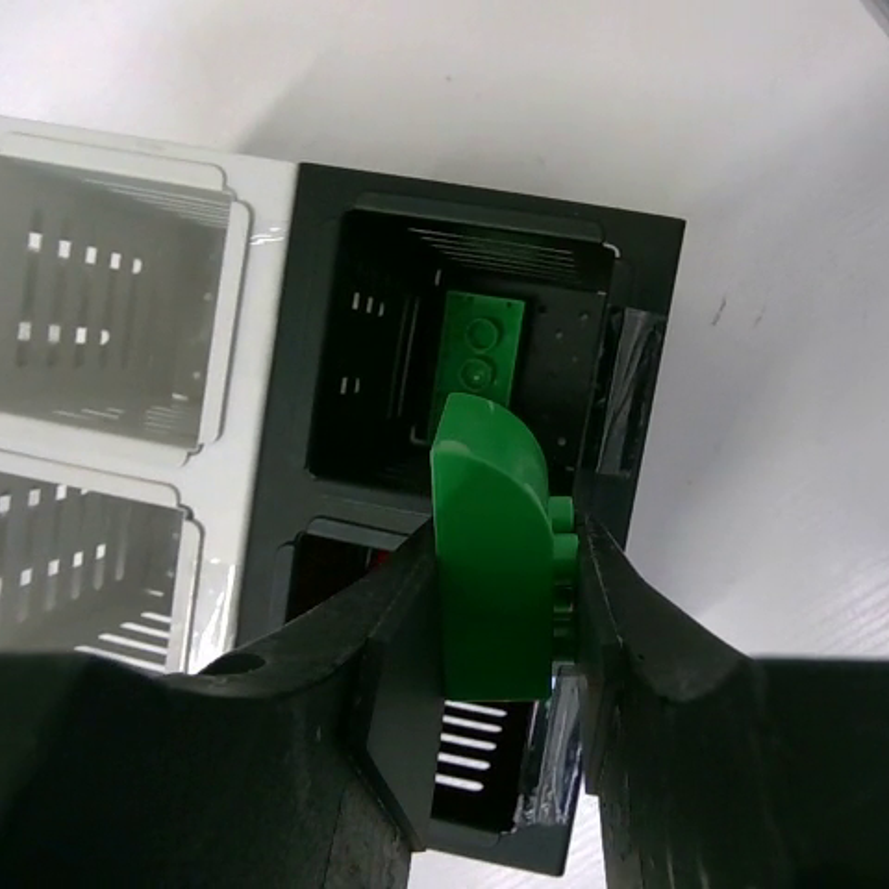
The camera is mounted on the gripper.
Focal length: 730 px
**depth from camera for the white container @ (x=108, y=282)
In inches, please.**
approx. 10.3in

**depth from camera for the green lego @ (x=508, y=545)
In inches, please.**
approx. 4.6in

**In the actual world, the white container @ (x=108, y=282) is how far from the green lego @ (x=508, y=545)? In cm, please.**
approx. 22.1cm

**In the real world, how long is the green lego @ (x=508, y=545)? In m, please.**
approx. 0.051m

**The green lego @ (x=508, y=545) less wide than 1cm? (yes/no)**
no

